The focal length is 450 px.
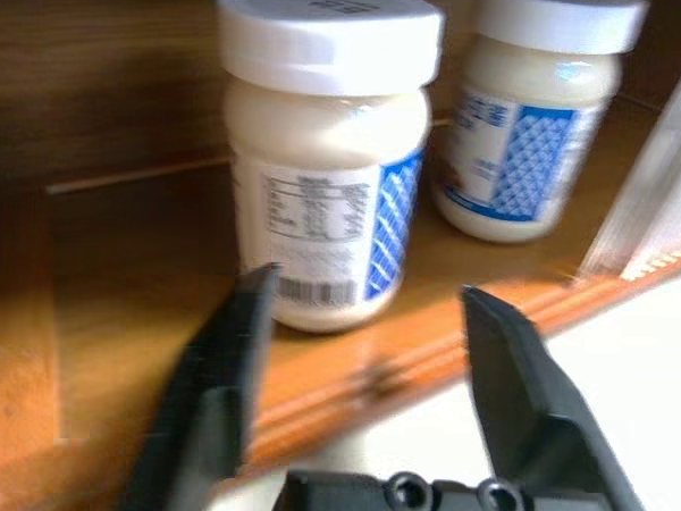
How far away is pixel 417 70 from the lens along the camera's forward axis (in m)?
0.109

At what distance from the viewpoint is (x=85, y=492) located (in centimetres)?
10.8

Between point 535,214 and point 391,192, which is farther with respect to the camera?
point 535,214

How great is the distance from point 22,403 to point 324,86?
0.401ft

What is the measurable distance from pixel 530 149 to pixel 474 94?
3.0cm

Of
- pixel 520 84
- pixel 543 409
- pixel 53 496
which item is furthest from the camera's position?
pixel 520 84

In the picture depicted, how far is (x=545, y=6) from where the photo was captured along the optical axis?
143 millimetres

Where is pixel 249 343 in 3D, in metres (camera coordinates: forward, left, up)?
(0.081, 0.016, -0.016)

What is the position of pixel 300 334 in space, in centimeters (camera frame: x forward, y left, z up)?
(15.3, 1.4, -2.7)

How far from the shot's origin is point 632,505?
0.216 feet

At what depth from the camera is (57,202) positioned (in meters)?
0.217

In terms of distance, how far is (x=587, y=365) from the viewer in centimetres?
15.8

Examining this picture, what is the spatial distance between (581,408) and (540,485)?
18 millimetres

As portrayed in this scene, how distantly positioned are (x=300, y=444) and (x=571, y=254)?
5.71 inches

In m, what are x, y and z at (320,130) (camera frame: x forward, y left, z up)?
(0.109, 0.005, 0.030)

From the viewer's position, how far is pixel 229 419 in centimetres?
7.7

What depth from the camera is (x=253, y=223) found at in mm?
131

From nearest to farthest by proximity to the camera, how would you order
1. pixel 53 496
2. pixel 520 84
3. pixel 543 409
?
1. pixel 543 409
2. pixel 53 496
3. pixel 520 84

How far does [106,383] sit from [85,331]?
0.026 m

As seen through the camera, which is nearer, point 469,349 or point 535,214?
point 469,349

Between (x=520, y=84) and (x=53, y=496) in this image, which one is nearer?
(x=53, y=496)

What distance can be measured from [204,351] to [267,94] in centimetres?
6.5

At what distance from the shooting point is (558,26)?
144mm
